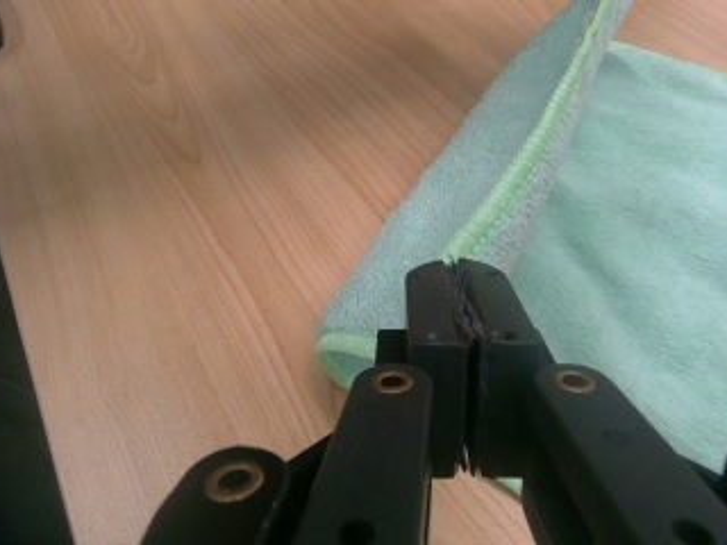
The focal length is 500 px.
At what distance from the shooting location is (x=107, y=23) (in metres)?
0.34

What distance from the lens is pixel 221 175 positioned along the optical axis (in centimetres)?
25.5

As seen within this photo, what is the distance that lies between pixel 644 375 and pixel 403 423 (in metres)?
0.15

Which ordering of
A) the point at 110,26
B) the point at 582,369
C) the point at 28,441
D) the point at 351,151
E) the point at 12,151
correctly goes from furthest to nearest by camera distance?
1. the point at 110,26
2. the point at 12,151
3. the point at 351,151
4. the point at 28,441
5. the point at 582,369

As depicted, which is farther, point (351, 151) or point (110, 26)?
point (110, 26)

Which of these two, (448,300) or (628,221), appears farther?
(628,221)

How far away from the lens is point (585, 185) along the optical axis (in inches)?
8.81

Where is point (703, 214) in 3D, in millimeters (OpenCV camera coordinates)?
(152, -26, 207)

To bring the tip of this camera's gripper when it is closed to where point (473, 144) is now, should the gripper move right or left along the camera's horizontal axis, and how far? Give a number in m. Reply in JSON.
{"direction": "right", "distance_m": 0.032}

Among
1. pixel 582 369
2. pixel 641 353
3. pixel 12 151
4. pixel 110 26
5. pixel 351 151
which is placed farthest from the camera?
pixel 110 26

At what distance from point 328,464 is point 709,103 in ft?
0.93

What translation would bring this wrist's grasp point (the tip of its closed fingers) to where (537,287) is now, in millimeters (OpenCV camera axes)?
(53, 0, 89)

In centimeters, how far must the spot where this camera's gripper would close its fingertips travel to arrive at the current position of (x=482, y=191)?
10.3

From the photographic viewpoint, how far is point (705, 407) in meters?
0.17

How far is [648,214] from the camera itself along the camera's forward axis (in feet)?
0.69

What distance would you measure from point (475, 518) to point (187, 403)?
11.4cm

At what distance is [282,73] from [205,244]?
0.12 meters

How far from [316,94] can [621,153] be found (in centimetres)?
16.5

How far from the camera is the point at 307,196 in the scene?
0.24 meters

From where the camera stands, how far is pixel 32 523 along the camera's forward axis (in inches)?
7.45

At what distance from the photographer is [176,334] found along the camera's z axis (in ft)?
0.69

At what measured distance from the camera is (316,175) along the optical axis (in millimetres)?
247

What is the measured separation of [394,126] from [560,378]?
21.1cm

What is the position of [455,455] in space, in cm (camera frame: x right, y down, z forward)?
(1.5, 2.9, 7.7)

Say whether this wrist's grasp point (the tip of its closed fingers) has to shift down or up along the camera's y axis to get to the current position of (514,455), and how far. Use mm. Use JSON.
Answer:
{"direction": "down", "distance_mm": 22}

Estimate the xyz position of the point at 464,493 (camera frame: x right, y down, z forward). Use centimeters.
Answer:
(3.4, 7.5, 16.4)

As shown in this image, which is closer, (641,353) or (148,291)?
(641,353)
